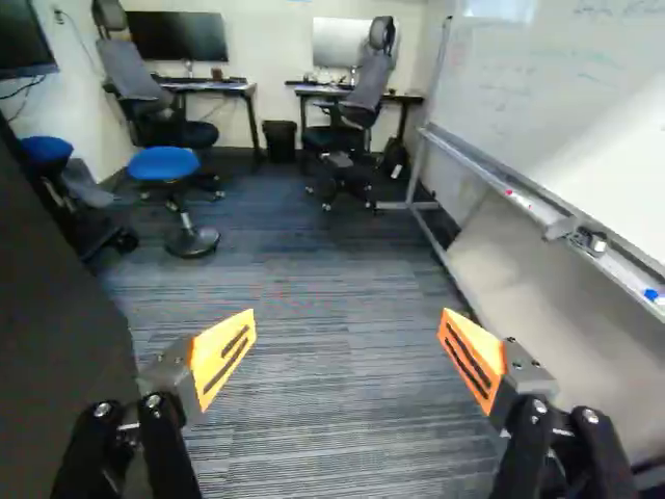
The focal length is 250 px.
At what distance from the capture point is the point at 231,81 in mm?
2507

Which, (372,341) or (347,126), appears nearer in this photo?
(372,341)

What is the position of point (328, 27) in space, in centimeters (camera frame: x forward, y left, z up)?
(226.6, 12.1, 216.5)

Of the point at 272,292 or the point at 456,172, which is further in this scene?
the point at 456,172

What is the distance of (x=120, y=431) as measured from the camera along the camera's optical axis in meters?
0.098

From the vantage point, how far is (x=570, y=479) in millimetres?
94

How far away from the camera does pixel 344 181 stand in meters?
2.279

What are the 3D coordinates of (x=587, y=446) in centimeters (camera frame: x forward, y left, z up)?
(8.8, -9.1, -6.9)

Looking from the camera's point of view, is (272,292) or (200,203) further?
(200,203)

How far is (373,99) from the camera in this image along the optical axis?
175.6cm

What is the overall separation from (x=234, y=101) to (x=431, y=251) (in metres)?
2.658

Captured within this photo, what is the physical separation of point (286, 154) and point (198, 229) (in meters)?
1.674

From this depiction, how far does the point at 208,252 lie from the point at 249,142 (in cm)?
204.5

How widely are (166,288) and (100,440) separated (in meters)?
1.503

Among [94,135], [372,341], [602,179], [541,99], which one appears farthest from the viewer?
[94,135]

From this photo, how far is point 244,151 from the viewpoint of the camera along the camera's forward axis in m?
3.020

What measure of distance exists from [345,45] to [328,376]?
289.0cm

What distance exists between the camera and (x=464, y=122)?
1.271 meters

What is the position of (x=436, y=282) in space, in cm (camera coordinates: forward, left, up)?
(148.9, -57.3, -13.5)

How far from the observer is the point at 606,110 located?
626 millimetres

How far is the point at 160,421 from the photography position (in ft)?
0.313

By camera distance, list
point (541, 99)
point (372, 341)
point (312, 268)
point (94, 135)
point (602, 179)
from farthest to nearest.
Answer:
point (94, 135), point (312, 268), point (372, 341), point (541, 99), point (602, 179)

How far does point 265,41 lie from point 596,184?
9.673 feet
